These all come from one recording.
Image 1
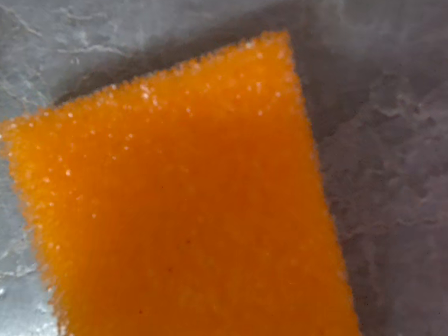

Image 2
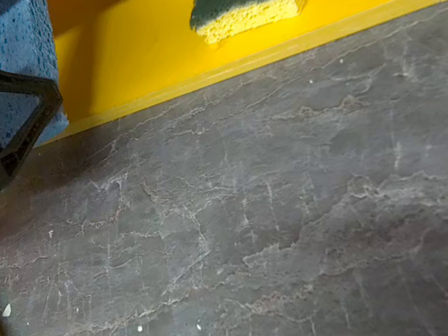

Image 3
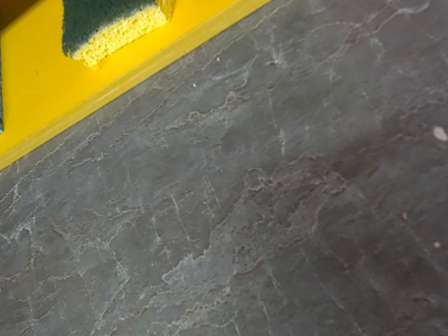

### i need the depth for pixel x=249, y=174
approx. 19 cm

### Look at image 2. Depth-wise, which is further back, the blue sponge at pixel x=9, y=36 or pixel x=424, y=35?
the blue sponge at pixel x=9, y=36

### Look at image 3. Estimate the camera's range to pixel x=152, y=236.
approx. 21 cm

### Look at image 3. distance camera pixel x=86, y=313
approx. 21 cm

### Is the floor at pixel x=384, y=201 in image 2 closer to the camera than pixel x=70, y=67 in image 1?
no

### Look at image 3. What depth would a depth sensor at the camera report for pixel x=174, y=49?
approx. 22 cm

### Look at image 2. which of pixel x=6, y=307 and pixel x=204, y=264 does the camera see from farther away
pixel x=6, y=307

